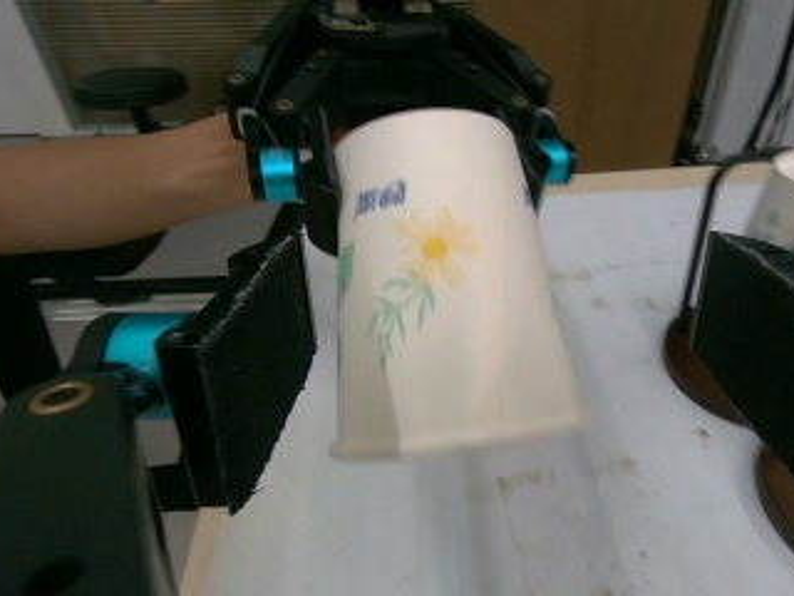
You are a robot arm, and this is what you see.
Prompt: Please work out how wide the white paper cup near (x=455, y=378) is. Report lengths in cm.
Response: ~5.0 cm.

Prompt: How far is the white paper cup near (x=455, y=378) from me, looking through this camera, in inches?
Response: ~4.5 in.

